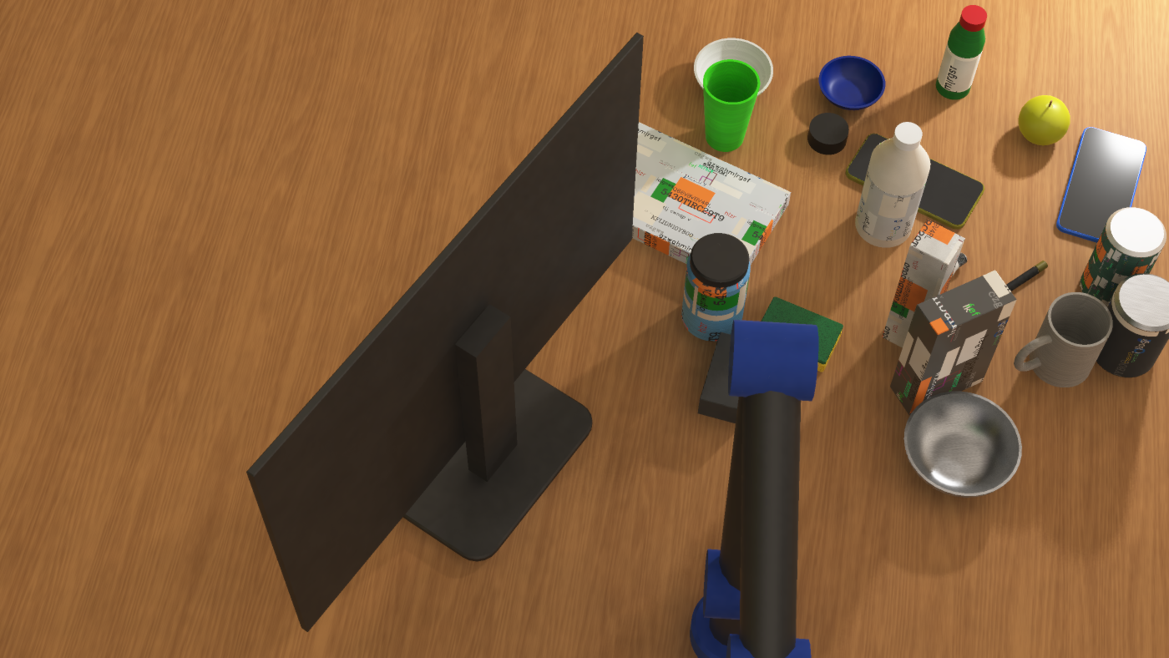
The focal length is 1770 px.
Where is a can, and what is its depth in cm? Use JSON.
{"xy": [1123, 251], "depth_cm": 193.0}
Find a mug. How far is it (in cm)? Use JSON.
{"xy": [1063, 355], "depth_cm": 192.5}
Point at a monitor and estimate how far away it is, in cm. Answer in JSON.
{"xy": [452, 367], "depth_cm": 170.9}
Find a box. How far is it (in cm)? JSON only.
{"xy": [923, 276], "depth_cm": 187.5}
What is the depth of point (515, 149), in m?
2.139
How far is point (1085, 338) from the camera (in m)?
1.989
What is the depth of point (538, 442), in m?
1.926
